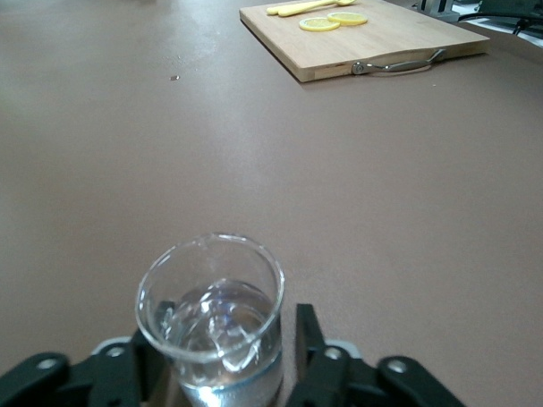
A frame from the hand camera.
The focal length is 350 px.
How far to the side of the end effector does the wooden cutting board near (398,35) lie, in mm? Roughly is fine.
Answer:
190 right
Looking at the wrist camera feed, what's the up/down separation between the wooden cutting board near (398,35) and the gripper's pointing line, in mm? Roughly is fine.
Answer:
227 up
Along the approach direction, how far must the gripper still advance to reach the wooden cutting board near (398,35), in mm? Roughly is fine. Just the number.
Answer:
296
